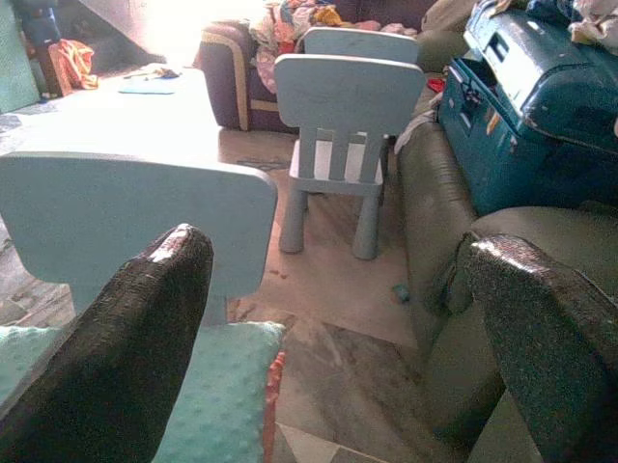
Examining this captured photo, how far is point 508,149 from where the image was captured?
673 mm

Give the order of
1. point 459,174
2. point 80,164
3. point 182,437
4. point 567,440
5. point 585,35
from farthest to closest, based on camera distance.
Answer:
1. point 459,174
2. point 585,35
3. point 80,164
4. point 182,437
5. point 567,440

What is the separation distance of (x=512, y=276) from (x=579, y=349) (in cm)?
2.0

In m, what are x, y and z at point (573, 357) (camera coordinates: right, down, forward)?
(0.044, 0.022, 0.065)

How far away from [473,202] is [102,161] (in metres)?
0.671

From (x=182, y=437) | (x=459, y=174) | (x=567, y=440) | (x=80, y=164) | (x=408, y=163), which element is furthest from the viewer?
(x=408, y=163)

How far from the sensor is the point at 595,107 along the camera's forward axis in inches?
22.83

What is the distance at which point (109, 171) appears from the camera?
19.49 inches

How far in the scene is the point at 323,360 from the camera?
40.41 inches

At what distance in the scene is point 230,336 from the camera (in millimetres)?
516

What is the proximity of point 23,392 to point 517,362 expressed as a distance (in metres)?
0.089

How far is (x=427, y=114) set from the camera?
1.252m

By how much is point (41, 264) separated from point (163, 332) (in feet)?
1.984

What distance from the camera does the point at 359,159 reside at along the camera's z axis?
1233 mm

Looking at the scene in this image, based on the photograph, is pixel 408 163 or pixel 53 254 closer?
pixel 53 254

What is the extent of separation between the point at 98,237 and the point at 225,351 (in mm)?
236

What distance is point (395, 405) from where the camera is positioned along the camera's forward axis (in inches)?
36.50

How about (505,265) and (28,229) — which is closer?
(505,265)

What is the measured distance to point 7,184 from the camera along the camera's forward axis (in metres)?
0.504

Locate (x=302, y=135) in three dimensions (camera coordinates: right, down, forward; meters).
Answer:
(-0.022, -0.249, 1.093)

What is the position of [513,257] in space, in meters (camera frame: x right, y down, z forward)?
(0.043, 0.007, 0.083)

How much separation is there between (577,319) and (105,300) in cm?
7.9

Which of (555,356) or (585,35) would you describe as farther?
(585,35)
